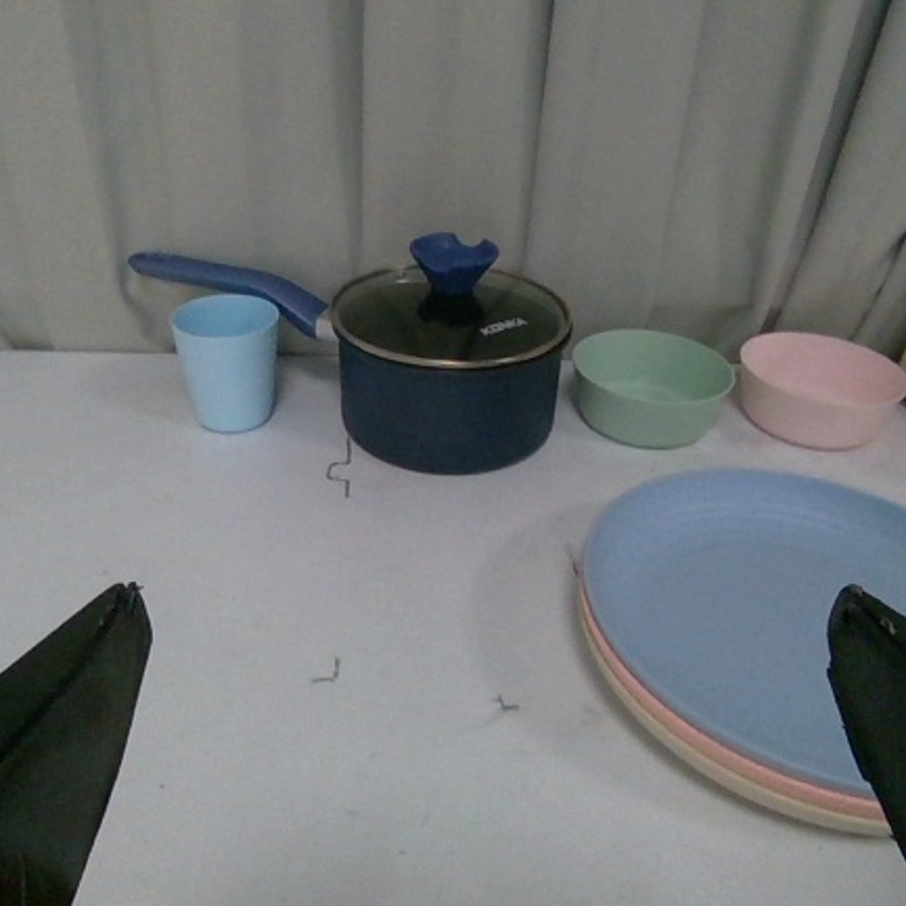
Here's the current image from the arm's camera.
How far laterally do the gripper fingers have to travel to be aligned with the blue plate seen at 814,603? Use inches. right 9 inches
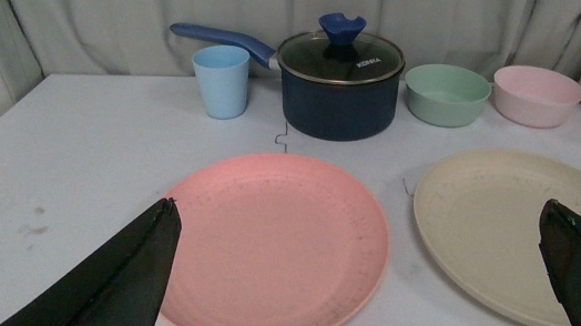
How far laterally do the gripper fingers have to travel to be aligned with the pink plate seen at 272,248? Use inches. left 2 inches
